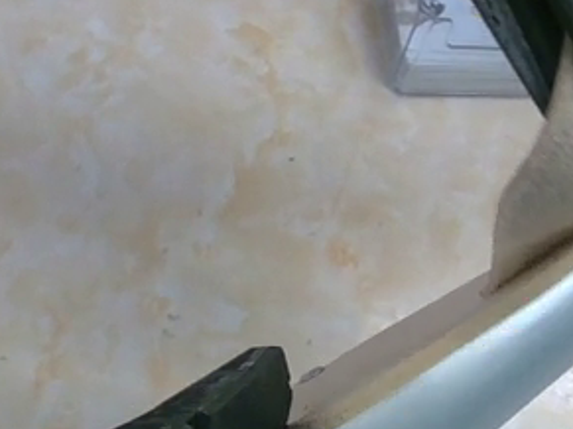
Prompt: How far back from the lens is point 384,284, in mm?
Response: About 368 millimetres from the camera.

Prompt: How far back from the lens is point 290,54, in mm?
Response: I'd say 411 millimetres.

Prompt: what's the real distance point 253,89 to point 8,124
Use mm.
Response: Estimated: 100 millimetres.

Prompt: What's the z-distance of point 412,193 from the camera, in mm?
Response: It's roughly 388 millimetres from the lens.

Prompt: I'd like the distance from the camera to point 71,124. Use mm.
Response: Roughly 384 millimetres from the viewpoint.

Prompt: What's the camera depth reading for point 365,140, in mm?
Response: 396 millimetres from the camera.

